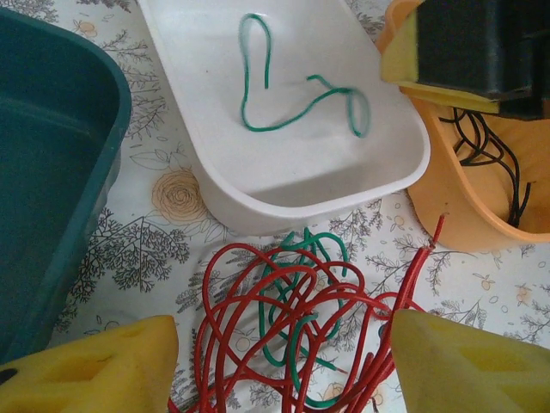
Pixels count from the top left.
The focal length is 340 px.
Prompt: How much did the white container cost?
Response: Can't tell from the photo.

Prompt: The gripper tips — how far from the white tray located at (284, 176)?
Response: 6.8 inches

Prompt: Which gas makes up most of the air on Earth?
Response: Nitrogen

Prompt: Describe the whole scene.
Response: Three plastic containers, one dark teal, one white and one orange, sit on a pale surface printed with flowers and branches. The white one holds a green cord and the orange one holds black cords, while a tangle of red and green cords lies in front. Yellow gripper fingers come in at the bottom, and a black and yellow object is at the top right.

Prompt: For the fingertips to meet the teal tray located at (51, 155), what sideways, vertical and forward/back shift is required?
Response: 5.7 inches left; 0.4 inches up; 5.1 inches forward

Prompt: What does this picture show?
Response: Yellow gripper fingers are near a tangle of red and green cords, with several plastic containers around it on a patterned surface.

Prompt: Suppose you drive the end effector forward by 3 inches. Would you still come up short of the orange tray located at (455, 214)?
Response: Yes

